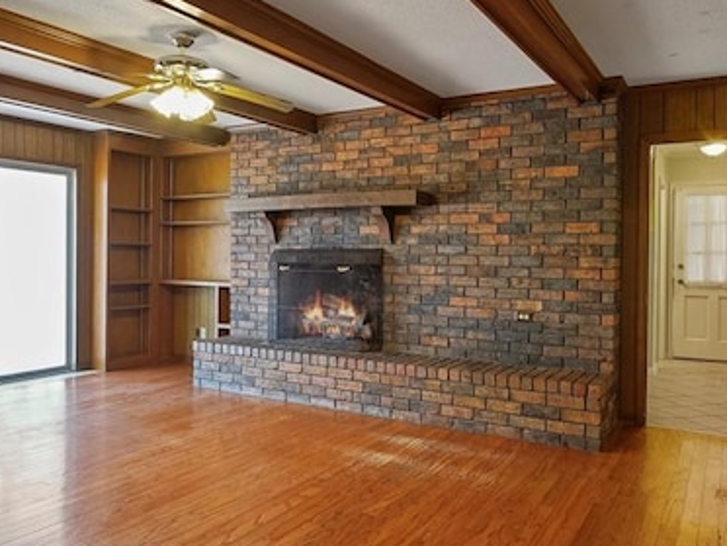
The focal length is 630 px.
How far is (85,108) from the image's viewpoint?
16.0 ft

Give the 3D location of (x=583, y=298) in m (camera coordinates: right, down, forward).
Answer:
(1.57, 0.18, 4.55)

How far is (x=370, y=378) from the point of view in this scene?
4885 mm

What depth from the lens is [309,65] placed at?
3.54 m

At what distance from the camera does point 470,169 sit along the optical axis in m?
4.93

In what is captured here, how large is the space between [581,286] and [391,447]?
1.79 meters

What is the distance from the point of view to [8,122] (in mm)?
5667

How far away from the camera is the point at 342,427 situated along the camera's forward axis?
4.52 meters

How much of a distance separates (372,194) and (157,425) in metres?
2.38

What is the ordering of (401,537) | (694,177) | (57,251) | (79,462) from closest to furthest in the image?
(401,537) < (79,462) < (57,251) < (694,177)

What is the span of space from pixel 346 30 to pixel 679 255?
19.0 ft

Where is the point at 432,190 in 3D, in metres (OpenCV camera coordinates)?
(0.56, -0.67, 5.07)

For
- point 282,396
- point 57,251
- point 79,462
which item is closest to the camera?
point 79,462

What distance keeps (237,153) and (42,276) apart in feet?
7.59

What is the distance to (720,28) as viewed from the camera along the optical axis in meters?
3.43

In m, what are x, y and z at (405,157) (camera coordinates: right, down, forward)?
(0.35, -0.96, 5.21)

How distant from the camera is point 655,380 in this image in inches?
252

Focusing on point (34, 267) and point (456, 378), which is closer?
point (456, 378)

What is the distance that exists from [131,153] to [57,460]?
12.9ft

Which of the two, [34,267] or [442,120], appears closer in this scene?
[442,120]

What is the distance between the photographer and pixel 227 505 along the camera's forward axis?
10.0 ft

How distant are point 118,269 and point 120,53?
3.38 m

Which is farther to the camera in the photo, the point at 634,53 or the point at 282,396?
the point at 282,396
